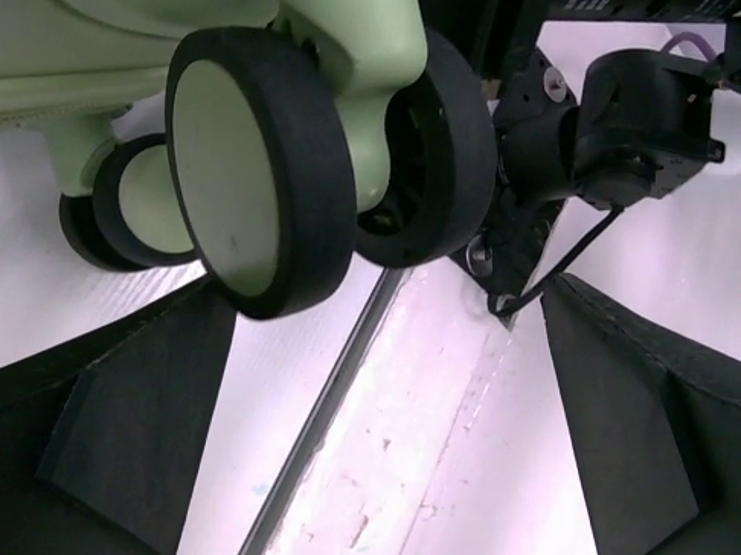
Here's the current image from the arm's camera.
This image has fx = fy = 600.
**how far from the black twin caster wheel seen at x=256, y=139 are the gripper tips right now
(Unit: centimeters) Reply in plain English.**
Straight-line range from the fingertips to the black twin caster wheel seen at x=256, y=139: 6.4 centimeters.

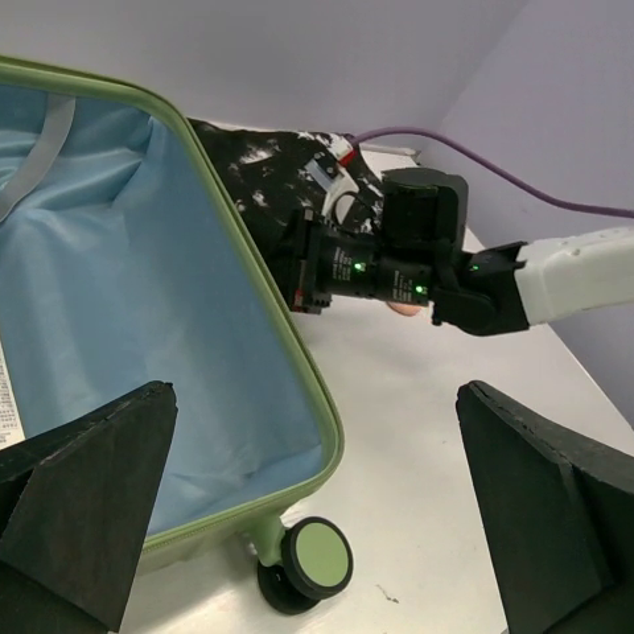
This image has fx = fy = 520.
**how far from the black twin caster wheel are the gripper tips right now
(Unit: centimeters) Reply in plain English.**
Straight-line range from the fingertips to the black twin caster wheel: 25.8 centimeters.

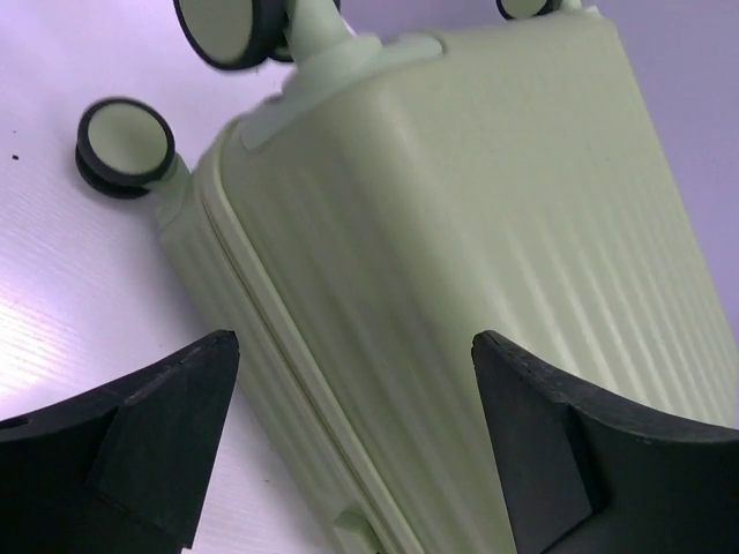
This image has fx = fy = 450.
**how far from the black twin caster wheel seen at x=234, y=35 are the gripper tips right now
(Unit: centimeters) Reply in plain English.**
Straight-line range from the fingertips to the black twin caster wheel seen at x=234, y=35: 11.6 centimeters.

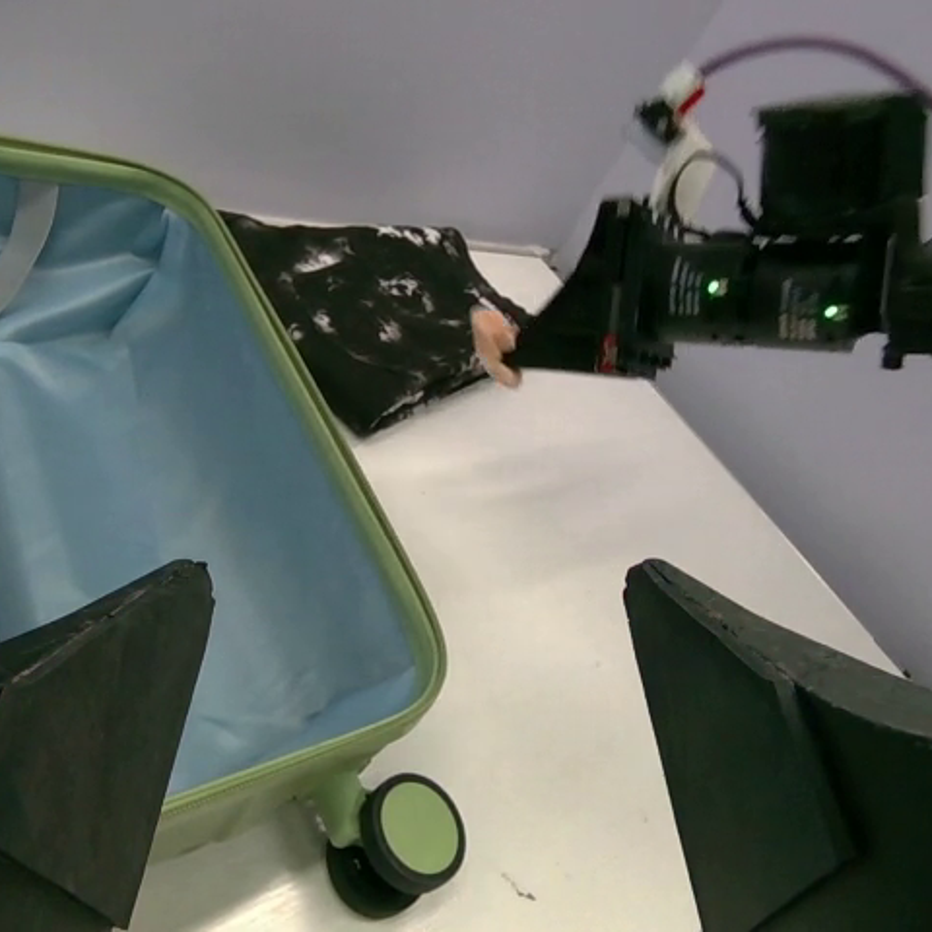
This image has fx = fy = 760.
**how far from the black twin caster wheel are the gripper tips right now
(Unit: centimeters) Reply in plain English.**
Straight-line range from the fingertips to the black twin caster wheel: 26.7 centimeters.

